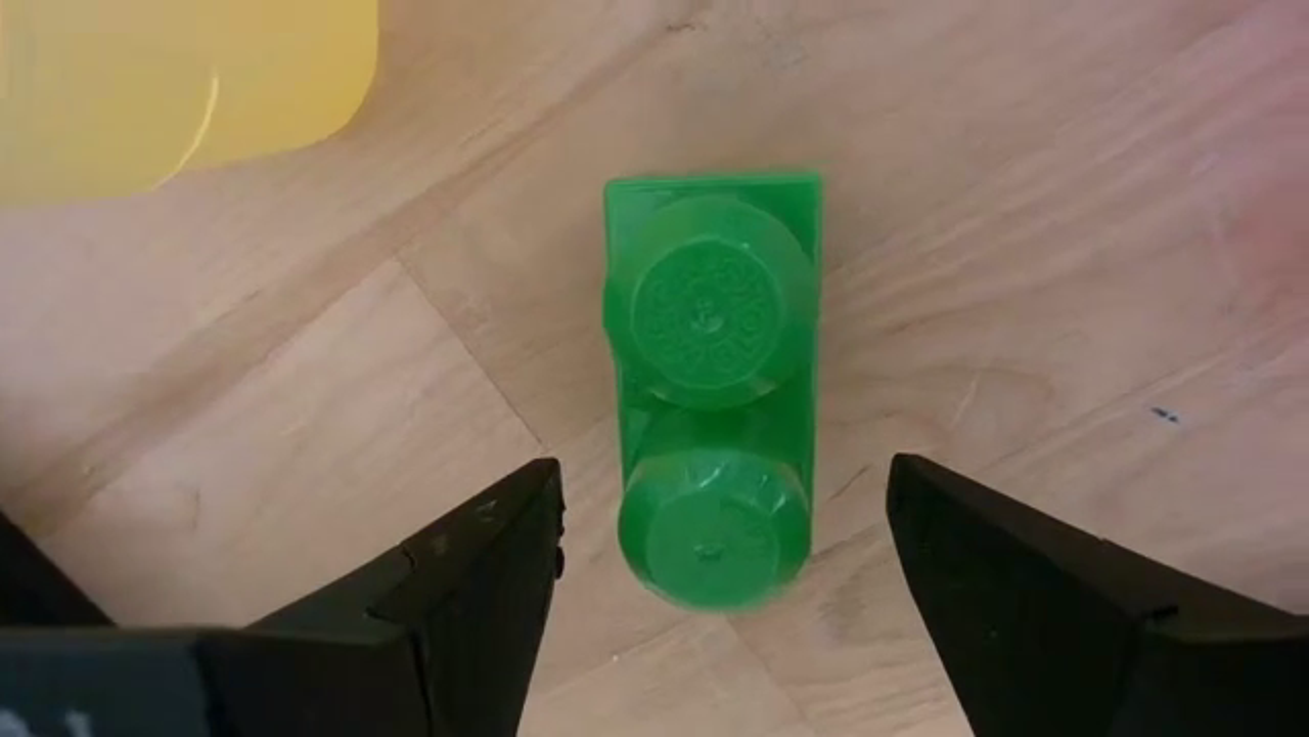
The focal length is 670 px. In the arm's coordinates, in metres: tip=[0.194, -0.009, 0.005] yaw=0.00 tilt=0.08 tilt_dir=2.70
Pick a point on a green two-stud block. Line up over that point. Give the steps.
Green two-stud block: pixel (712, 389)
Where the gripper would land: (721, 490)
Offset right in the picture ≈ -0.002 m
Offset up in the picture ≈ 0.025 m
Picture right, in the arm's axes = (cos(yaw), sin(yaw)) = (cos(0.00), sin(0.00)) = (1.000, 0.000)
Picture up, in the arm's axes = (-sin(yaw), cos(yaw)) = (0.000, 1.000)
Move = offset right × picture right + offset up × picture up = -0.002 × (1.000, 0.000) + 0.025 × (0.000, 1.000) = (-0.002, 0.025) m
Target = tip + move = (0.194, -0.009) + (-0.002, 0.025) = (0.192, 0.016) m
Distance to move = √((-0.002)² + 0.025²) = 0.025 m
Lined up to begin with (within 0.02 m)? 0.025 ≥ 0.02, so no
